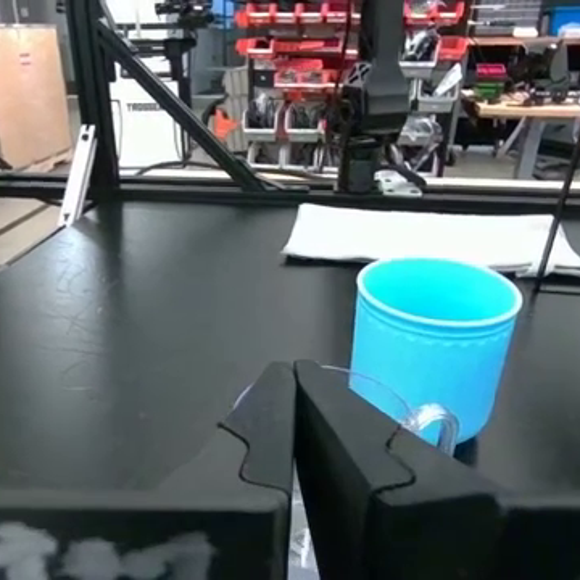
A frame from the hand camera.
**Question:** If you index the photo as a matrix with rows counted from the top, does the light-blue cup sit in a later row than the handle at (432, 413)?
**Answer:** no

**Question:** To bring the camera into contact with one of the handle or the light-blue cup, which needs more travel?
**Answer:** the light-blue cup

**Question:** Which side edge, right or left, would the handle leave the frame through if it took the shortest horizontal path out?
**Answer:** right

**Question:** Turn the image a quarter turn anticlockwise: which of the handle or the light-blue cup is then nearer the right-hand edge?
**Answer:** the handle

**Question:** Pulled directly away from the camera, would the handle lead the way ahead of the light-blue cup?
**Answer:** no

